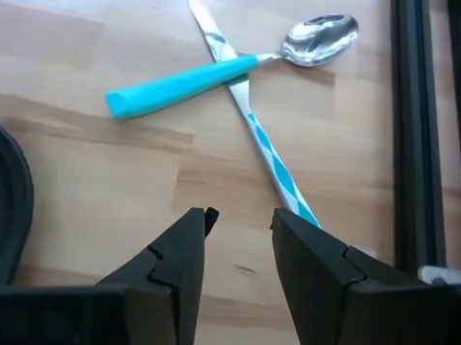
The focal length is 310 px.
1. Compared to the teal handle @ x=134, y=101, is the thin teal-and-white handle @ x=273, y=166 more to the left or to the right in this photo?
right
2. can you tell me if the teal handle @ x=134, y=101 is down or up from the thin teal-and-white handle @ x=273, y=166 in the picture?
up
